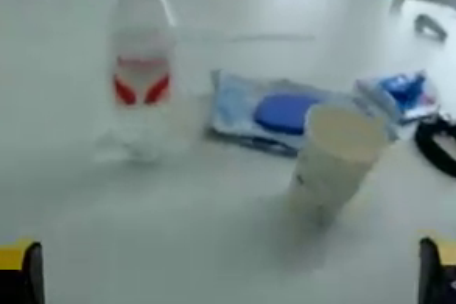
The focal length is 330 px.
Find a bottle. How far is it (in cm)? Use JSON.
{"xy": [143, 31], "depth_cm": 23.1}
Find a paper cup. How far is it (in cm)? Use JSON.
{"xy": [347, 141], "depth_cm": 23.3}
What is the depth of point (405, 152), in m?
0.359
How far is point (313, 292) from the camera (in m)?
0.203
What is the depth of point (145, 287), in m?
0.193
